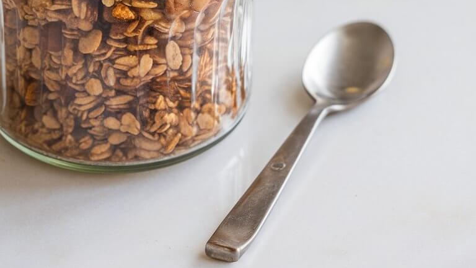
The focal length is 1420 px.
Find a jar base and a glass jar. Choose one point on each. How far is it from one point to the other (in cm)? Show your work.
Jar base: at (114, 165), depth ≈ 42.0 cm
Glass jar: at (117, 22), depth ≈ 39.6 cm
Difference in the image plane ≈ 4.3 cm
Depth difference = 42.0 − 39.6 = 2.4 cm
Total distance = √(difference in the image plane² + depth difference²) = √(4.3² + 2.4²) = 4.9 cm
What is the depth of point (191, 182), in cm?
42.4
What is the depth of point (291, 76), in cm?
47.1
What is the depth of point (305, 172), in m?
0.428
